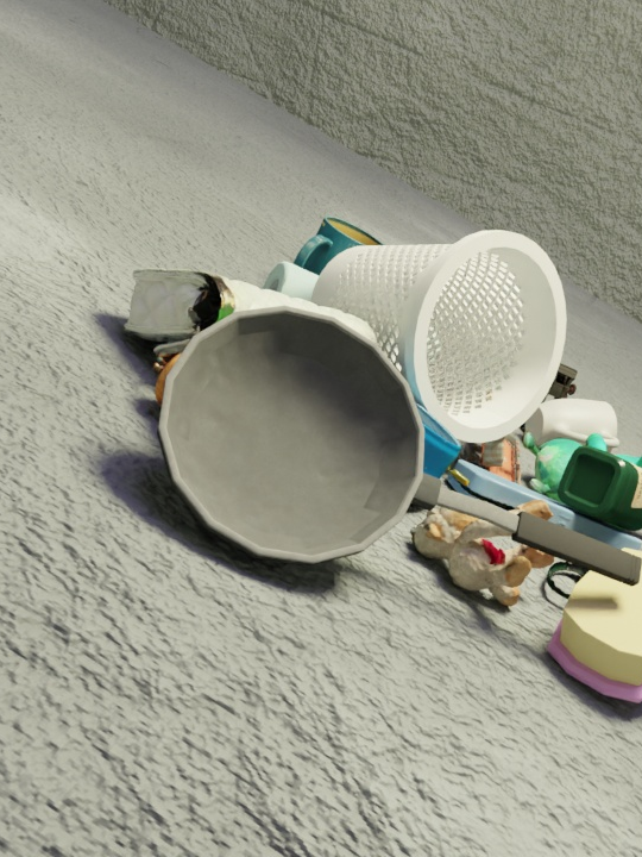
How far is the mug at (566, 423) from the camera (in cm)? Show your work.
Endpoints: (526, 421), (618, 428)
True span: about 10.6 cm
Span in pixels = sqrt((618 - 526)^2 + (428 - 421)^2) = 92 px
Focal length: about 1090 px
Distance = focal length * true span / span in pixels = 1090 * 10.6 / 92 = 125.6 cm
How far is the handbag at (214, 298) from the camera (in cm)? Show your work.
Endpoints: (124, 327), (371, 327)
True span: about 21.2 cm
Span in pixels = 371 - 124 = 247 px
Distance = focal length * true span / span in pixels = 1090 * 21.2 / 247 = 93.6 cm
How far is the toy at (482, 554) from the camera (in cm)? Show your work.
Endpoints: (421, 555), (551, 556)
True span: about 9.8 cm
Span in pixels = sqrt((551 - 421)^2 + (556 - 555)^2) = 130 px
Distance = focal length * true span / span in pixels = 1090 * 9.8 / 130 = 82.2 cm
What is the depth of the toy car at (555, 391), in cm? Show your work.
Endpoints: (565, 364), (524, 431)
True span: about 9.5 cm
Span in pixels = sqrt((565 - 524)^2 + (431 - 364)^2) = 79 px
Distance = focal length * true span / span in pixels = 1090 * 9.5 / 79 = 131.1 cm
